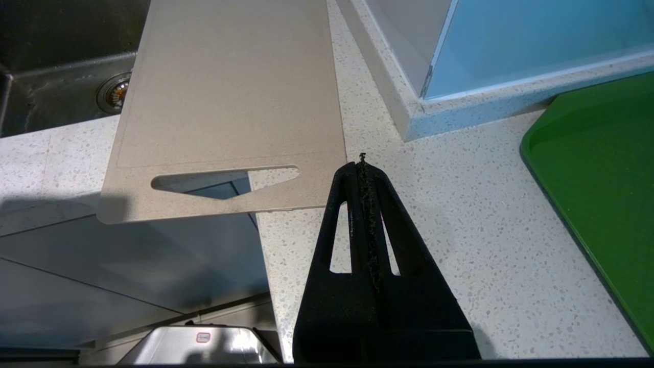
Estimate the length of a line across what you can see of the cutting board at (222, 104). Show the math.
Real span ≈ 24.5 cm
Edge pixels: (122, 112), (337, 96)
Span in pixels = √((337 − 122)² + (112 − 96)²) = 216 px
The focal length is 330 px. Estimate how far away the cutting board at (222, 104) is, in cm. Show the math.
Depth = focal length × real span / span in pixels = 330 × 24.5 / 216 = 37.4 cm
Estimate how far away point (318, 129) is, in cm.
35.6
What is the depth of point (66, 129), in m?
0.37
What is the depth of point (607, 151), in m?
0.35
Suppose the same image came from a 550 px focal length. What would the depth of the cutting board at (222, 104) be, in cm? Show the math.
Depth = focal length × real span / span in pixels = 550 × 24.5 / 216 = 62.4 cm
